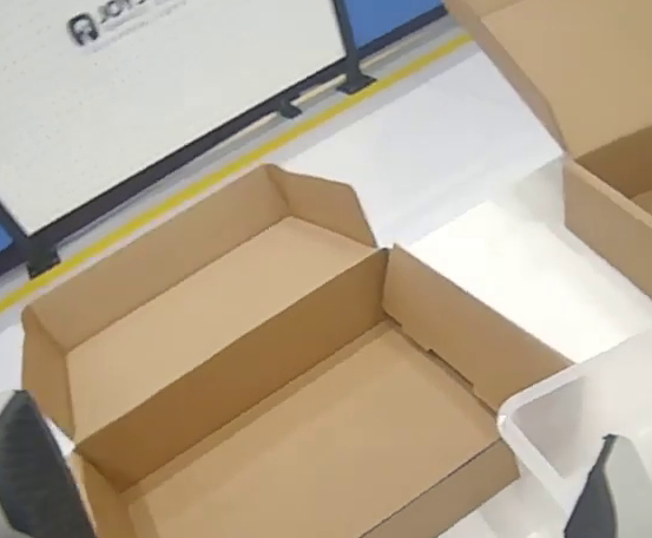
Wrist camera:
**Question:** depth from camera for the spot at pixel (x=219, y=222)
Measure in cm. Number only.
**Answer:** 64.8

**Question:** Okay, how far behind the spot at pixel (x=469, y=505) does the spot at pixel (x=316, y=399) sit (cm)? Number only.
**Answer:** 11.9

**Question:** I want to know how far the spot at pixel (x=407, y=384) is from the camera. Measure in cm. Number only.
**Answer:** 46.0

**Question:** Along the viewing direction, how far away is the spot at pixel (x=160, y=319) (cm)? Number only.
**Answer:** 57.7

